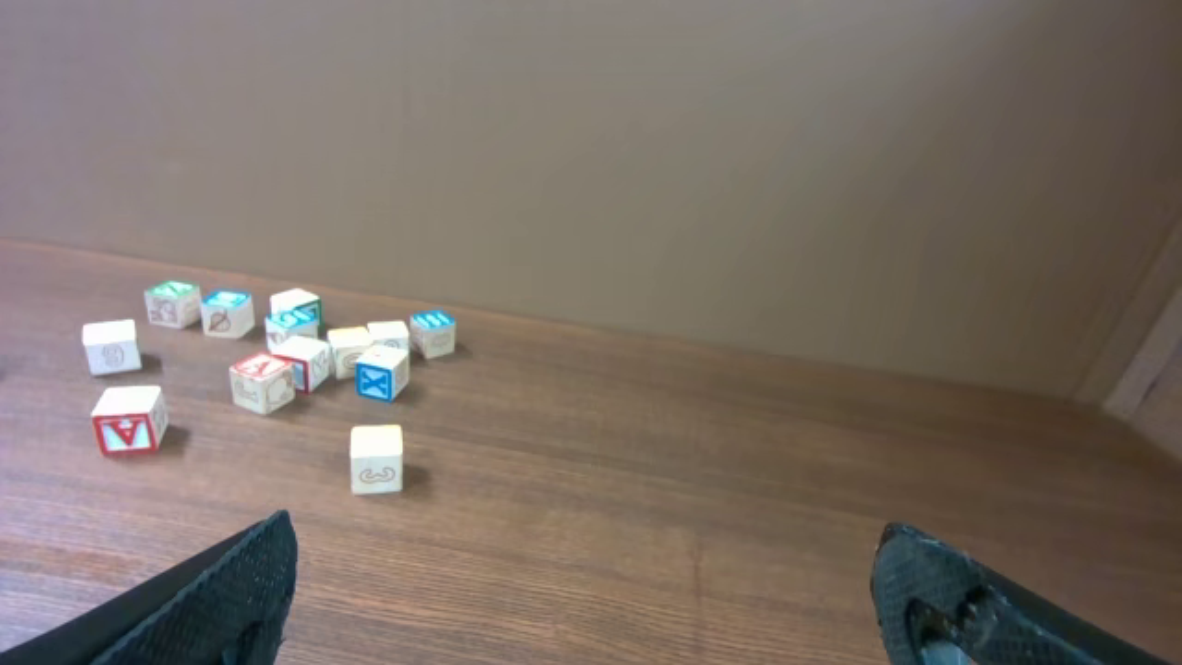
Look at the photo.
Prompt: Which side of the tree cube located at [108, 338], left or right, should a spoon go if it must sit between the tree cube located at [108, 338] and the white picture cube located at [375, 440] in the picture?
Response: right

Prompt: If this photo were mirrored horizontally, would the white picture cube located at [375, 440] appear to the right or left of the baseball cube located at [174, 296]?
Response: left

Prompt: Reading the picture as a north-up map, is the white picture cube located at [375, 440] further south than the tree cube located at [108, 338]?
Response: yes

